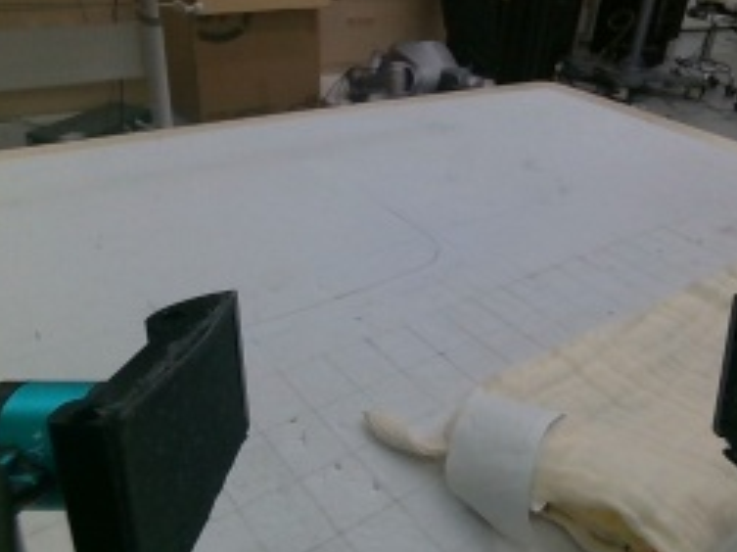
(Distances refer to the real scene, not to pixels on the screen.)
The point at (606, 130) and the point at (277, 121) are 0.9 ft apart.
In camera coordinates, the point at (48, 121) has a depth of 7.4 ft.
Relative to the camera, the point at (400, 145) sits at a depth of 1.5 ft.
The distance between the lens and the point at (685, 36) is 11.9 ft.
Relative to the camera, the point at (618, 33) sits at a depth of 11.4 ft.
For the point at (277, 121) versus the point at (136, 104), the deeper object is the point at (136, 104).
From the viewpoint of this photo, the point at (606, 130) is 1.7 ft away.
